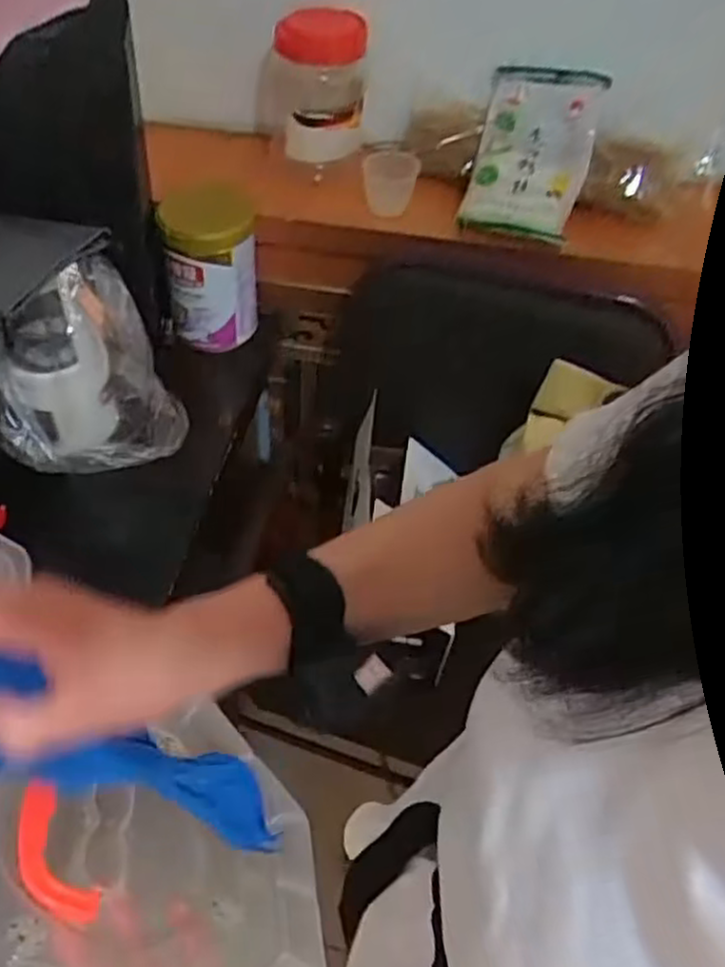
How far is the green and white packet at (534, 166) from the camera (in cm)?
105.4
